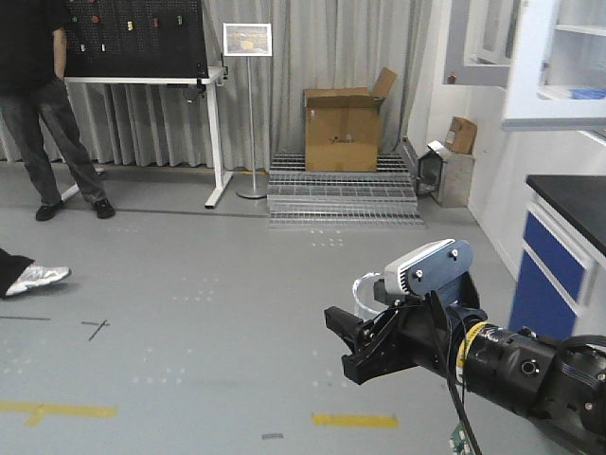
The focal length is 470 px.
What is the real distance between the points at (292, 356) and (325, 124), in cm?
167.5
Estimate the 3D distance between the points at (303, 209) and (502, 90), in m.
1.717
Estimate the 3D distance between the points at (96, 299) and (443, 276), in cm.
228.0
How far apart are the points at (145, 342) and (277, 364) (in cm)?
59.1
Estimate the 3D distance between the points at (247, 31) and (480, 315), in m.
2.909
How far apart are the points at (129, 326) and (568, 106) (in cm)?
191.8
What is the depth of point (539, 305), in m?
1.497
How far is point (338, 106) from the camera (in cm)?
306.4
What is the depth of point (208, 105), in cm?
327.5
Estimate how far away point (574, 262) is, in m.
1.262
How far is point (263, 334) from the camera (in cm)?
202.5
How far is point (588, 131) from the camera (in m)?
1.651
